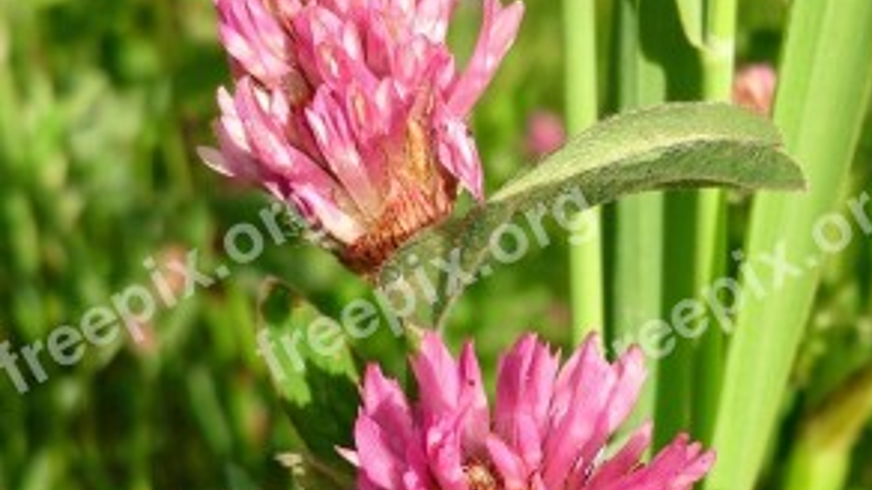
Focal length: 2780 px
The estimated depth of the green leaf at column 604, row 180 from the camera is 163 mm.
